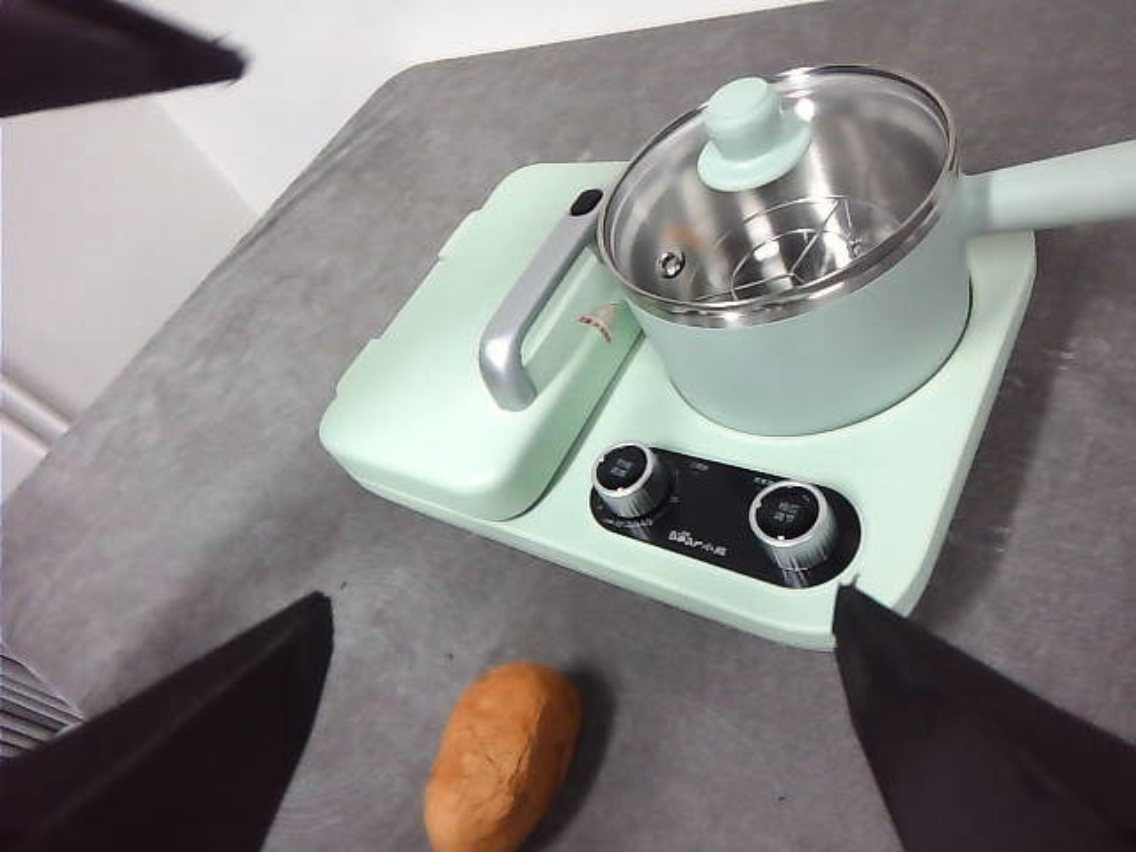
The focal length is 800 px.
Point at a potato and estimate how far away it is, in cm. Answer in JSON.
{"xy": [510, 732], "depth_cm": 36.1}
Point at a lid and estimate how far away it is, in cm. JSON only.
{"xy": [787, 190], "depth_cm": 34.9}
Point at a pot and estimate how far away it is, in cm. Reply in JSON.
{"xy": [783, 231], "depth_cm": 35.7}
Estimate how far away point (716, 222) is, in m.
0.376
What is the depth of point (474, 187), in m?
0.781
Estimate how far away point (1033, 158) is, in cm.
49.2
